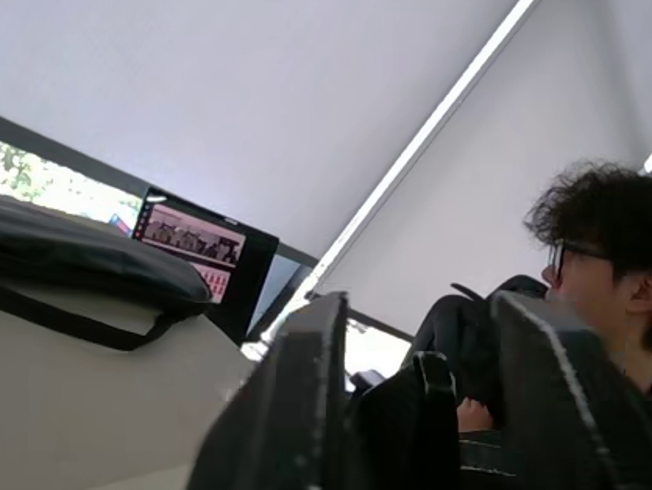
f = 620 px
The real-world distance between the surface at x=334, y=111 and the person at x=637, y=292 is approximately 714 millimeters.
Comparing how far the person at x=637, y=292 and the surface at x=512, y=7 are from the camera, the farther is the surface at x=512, y=7.
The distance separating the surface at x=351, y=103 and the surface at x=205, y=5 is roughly 414 millimeters.
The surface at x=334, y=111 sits 1279 millimeters from the camera.
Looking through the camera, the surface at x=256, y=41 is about 1065 millimeters away.
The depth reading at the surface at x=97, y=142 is 943 millimeters.
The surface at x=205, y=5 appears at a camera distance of 967 millimeters.
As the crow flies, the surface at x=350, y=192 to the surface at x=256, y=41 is 494 millimeters.
